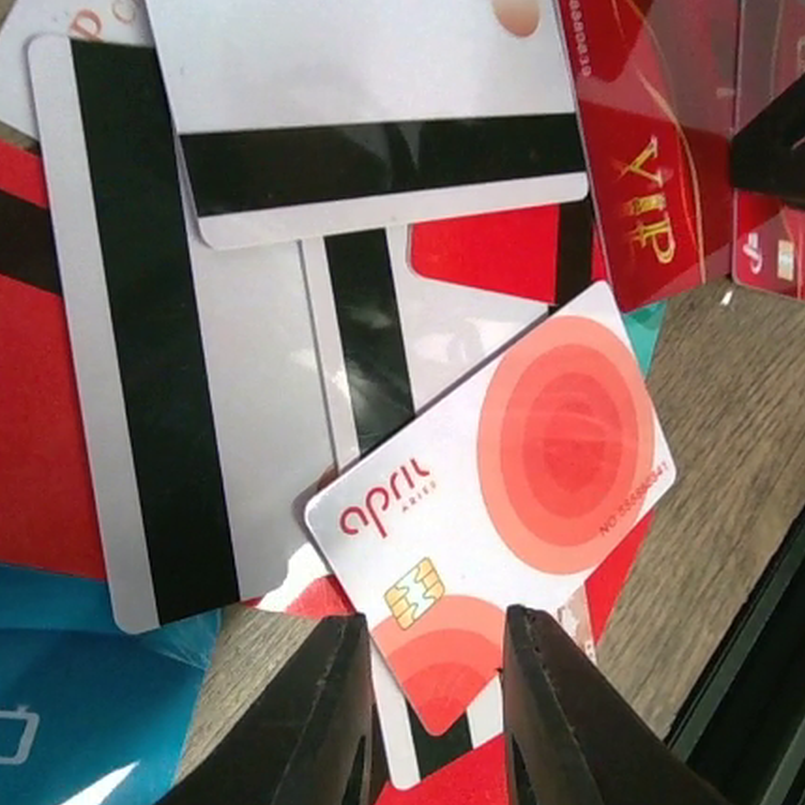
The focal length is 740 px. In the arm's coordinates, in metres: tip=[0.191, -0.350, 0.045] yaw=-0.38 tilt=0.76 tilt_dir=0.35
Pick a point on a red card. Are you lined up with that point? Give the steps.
Red card: at (783, 243)
Spot straight below the gripper: (317, 603)
Gap right in the picture ≈ 0.143 m
Gap up in the picture ≈ 0.079 m
Picture right, in the arm's axes = (cos(yaw), sin(yaw)) = (cos(-0.38), sin(-0.38)) = (0.929, -0.371)
Picture up, in the arm's axes = (-sin(yaw), cos(yaw)) = (0.371, 0.929)
Move = gap right × picture right + gap up × picture up = 0.143 × (0.929, -0.371) + 0.079 × (0.371, 0.929) = (0.162, 0.020) m
Target = tip + move = (0.191, -0.350) + (0.162, 0.020) = (0.353, -0.330) m
Distance to move = √(0.162² + 0.020²) = 0.163 m
Lined up (within 0.02 m)? 0.163 ≥ 0.02, so no
